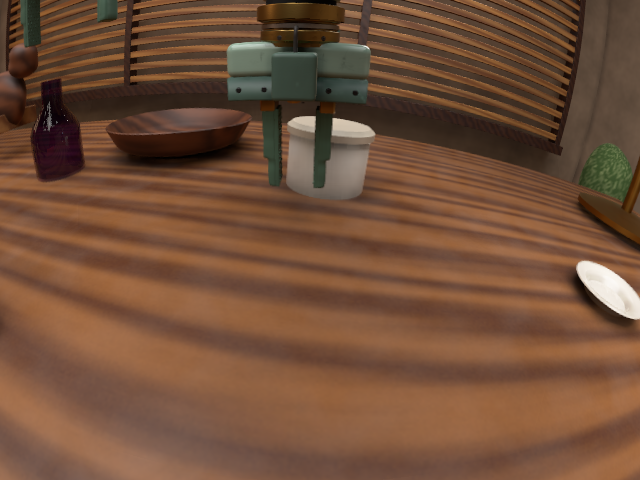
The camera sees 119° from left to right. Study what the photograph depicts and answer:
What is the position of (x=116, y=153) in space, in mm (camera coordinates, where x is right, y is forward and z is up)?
(-365, 456, 155)

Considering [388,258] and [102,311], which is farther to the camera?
[388,258]

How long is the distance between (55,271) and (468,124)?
172.1cm

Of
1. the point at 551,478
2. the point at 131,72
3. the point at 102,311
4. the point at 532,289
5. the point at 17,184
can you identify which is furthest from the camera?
the point at 131,72

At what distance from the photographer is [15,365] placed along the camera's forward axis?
109 millimetres

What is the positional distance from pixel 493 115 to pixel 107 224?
178.3 centimetres

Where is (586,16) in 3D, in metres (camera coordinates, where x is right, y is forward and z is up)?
(1.806, 1.122, 1.515)

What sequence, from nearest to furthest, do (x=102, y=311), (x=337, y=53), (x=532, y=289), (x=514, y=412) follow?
(x=514, y=412) < (x=102, y=311) < (x=337, y=53) < (x=532, y=289)

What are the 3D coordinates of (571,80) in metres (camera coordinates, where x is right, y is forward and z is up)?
(1.503, 1.234, 0.953)

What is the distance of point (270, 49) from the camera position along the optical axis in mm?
199

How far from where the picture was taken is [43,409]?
97mm

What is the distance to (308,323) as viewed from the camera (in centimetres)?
18.7

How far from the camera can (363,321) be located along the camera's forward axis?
194 mm

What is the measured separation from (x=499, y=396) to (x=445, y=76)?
5.295ft

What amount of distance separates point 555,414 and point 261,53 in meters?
0.32

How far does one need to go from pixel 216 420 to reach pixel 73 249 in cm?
20.8

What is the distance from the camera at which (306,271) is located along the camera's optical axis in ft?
0.77

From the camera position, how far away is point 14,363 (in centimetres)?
11.0

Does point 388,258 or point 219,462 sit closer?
point 219,462

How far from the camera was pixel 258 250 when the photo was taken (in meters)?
0.25

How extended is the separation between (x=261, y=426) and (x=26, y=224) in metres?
0.34

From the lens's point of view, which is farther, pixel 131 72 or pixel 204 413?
pixel 131 72

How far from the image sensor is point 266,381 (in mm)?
147
